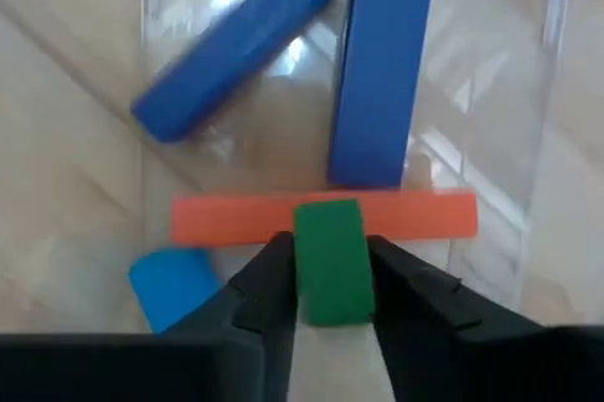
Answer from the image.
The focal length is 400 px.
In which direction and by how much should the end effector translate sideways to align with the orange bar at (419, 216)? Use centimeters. Right 2.7 centimeters.
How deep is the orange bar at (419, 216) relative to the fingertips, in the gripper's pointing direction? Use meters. 0.015 meters.
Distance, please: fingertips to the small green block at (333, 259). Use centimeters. 2.9 centimeters.
